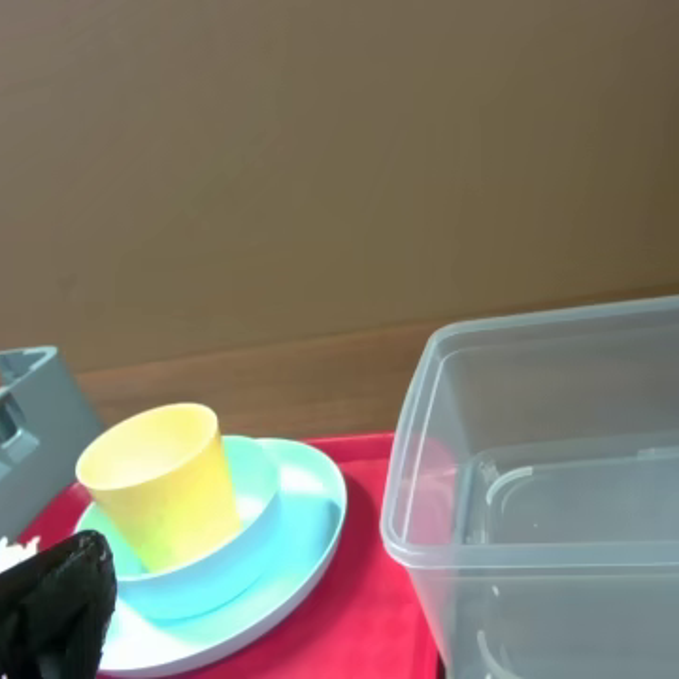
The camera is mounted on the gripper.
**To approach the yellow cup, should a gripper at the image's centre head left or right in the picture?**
left

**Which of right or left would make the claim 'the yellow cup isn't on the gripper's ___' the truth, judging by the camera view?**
right

